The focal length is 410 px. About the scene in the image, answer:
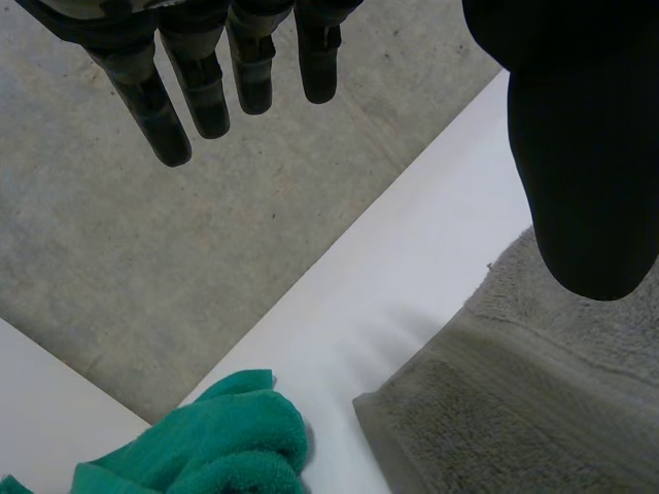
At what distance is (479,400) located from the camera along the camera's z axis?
0.211m

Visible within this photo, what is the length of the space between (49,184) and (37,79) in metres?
0.136

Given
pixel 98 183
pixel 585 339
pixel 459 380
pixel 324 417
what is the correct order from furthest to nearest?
pixel 98 183 > pixel 324 417 > pixel 459 380 > pixel 585 339

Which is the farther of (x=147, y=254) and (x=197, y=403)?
(x=147, y=254)

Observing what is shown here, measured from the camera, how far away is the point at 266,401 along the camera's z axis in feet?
0.915

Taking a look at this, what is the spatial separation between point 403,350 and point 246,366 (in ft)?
0.936

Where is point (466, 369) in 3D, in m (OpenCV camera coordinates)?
(0.079, 0.069, 0.233)

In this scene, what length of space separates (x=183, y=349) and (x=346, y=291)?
309 millimetres

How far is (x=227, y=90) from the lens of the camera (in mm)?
584

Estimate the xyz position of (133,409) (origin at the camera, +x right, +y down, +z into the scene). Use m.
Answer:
(-0.298, 0.240, 0.605)

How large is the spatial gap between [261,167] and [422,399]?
1.506 feet

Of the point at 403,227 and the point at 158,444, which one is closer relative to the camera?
the point at 158,444

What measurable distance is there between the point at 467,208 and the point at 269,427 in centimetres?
26.5

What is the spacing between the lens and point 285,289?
0.645 meters

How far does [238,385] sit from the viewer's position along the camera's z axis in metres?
0.367

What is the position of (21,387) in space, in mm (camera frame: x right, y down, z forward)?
(-371, 165, 481)

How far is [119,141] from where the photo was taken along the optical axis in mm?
559

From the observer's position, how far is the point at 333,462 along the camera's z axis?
258 mm

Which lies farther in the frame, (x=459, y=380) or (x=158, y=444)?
(x=158, y=444)

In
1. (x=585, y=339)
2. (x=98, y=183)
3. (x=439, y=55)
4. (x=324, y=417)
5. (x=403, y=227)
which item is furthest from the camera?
(x=439, y=55)

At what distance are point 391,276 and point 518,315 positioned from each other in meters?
0.172

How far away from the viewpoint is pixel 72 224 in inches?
21.92

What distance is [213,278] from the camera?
61.5 centimetres
